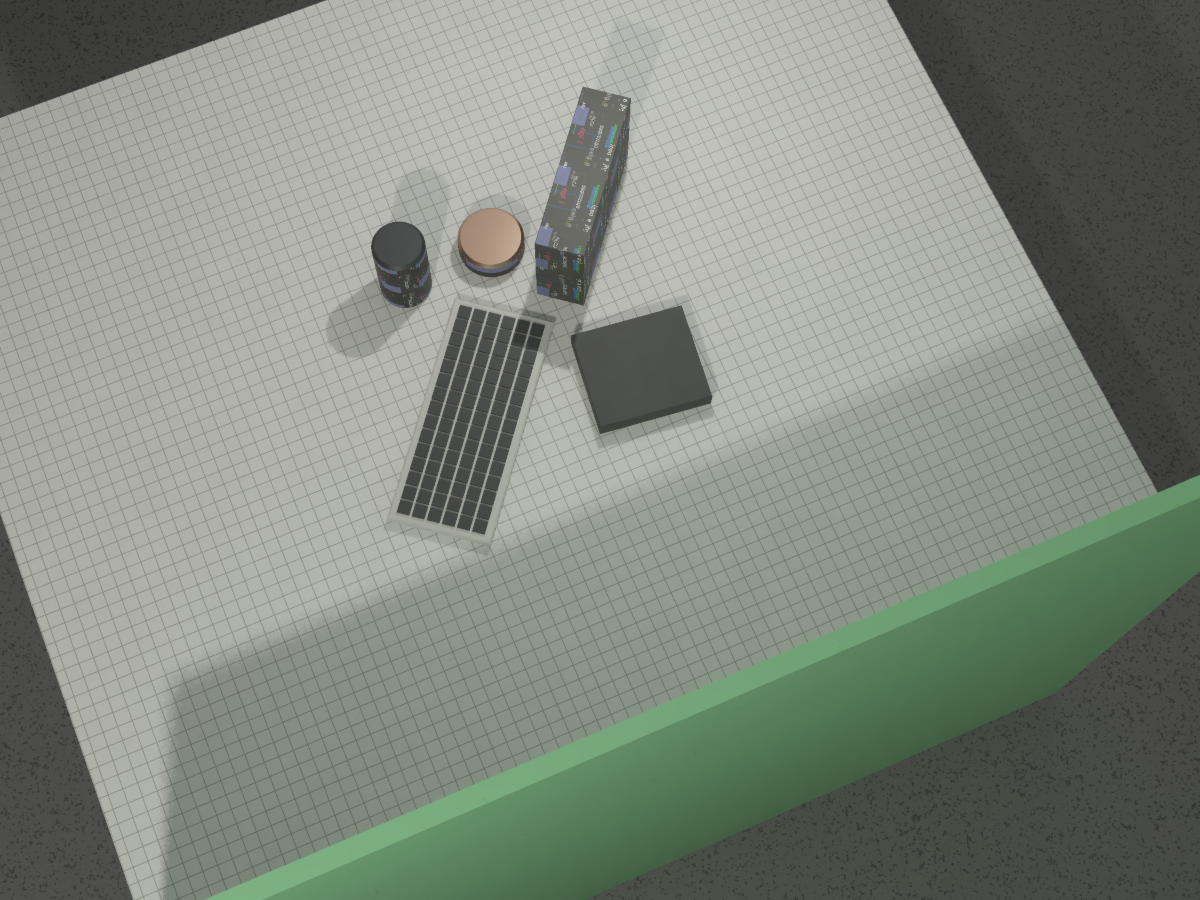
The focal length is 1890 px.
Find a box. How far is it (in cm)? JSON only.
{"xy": [582, 196], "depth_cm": 228.6}
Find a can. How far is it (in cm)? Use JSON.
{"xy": [402, 264], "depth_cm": 228.6}
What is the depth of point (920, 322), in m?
2.402
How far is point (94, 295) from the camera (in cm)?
240.1
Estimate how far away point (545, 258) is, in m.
2.297
